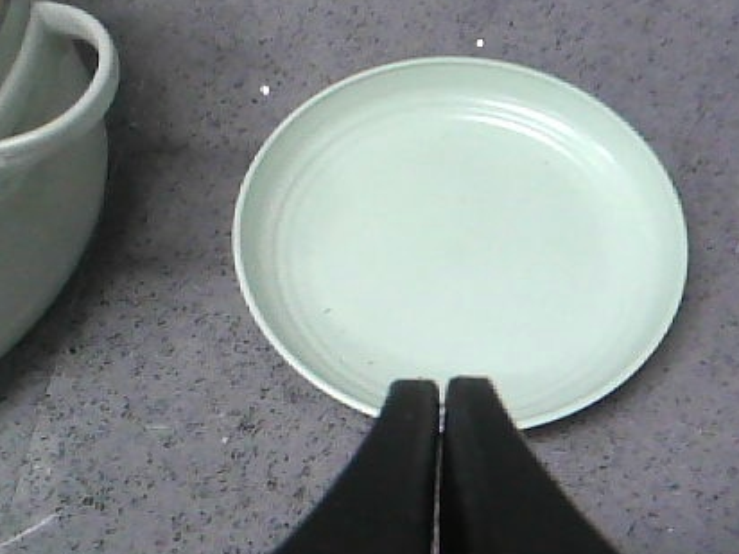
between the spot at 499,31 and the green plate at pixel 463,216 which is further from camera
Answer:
spot at 499,31
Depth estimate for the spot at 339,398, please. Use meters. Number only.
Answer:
0.344
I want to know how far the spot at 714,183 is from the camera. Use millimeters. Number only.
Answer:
429
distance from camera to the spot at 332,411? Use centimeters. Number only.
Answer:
37.2
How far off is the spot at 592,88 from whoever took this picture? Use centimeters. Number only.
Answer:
46.3
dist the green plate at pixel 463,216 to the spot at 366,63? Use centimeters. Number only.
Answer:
11.7
